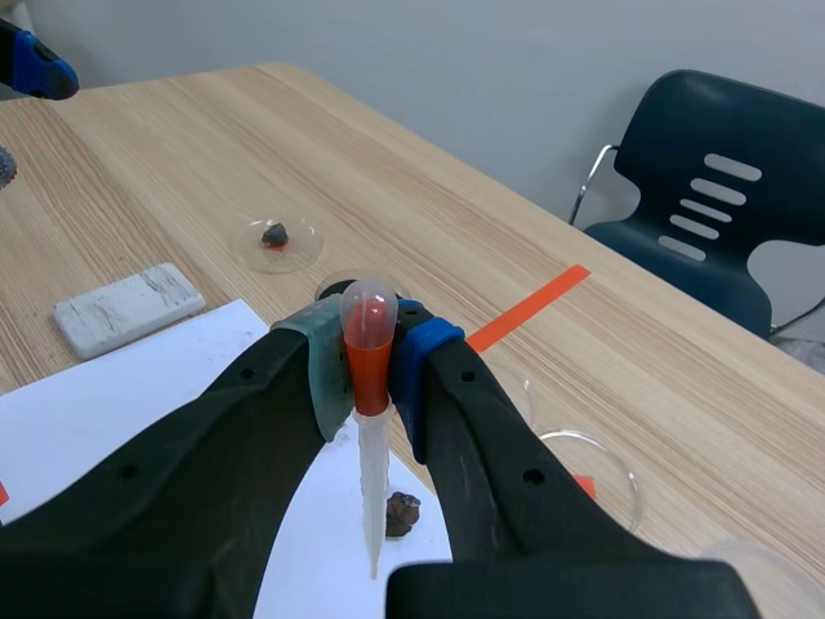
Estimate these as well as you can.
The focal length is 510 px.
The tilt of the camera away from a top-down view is 47°.
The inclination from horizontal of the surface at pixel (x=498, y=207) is 0°.
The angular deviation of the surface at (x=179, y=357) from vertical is 89°.
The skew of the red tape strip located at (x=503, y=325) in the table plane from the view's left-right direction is 44°.
